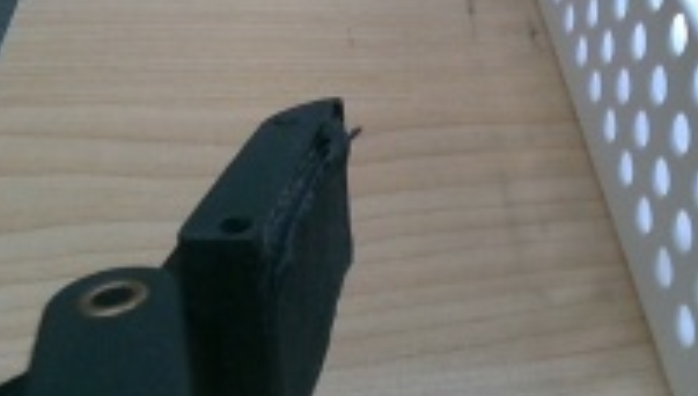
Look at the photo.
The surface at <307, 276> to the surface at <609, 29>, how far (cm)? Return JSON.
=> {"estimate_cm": 14.2}
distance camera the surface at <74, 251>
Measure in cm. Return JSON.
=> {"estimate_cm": 20.1}
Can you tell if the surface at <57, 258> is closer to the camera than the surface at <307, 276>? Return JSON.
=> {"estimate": false}
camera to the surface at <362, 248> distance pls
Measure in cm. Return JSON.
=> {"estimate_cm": 20.2}
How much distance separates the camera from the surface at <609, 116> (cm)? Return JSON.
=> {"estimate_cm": 19.9}
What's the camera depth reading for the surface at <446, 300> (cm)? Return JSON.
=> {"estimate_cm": 19.3}
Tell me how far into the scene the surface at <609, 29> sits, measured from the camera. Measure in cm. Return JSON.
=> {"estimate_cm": 19.2}
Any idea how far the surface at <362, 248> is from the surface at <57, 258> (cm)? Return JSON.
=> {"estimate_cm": 7.5}
